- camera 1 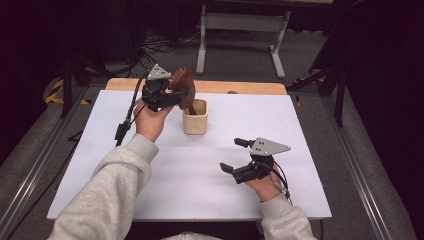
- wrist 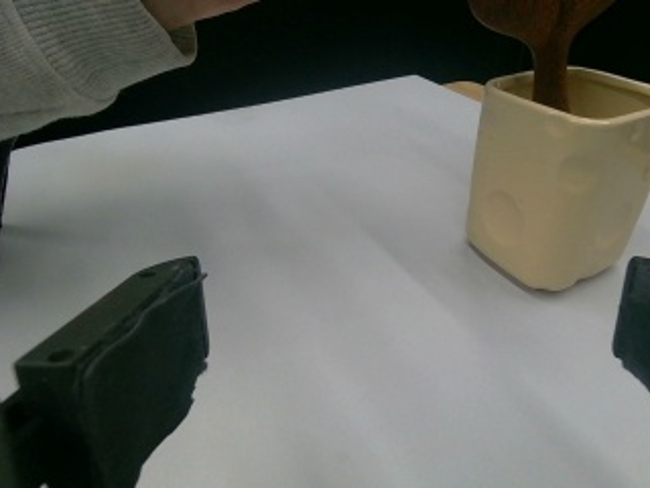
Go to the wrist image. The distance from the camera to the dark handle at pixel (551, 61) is 9 inches.
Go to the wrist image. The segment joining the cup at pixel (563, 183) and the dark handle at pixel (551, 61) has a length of 3 inches.
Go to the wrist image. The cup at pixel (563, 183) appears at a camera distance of 9 inches.
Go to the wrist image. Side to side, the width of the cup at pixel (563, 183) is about 4 inches.
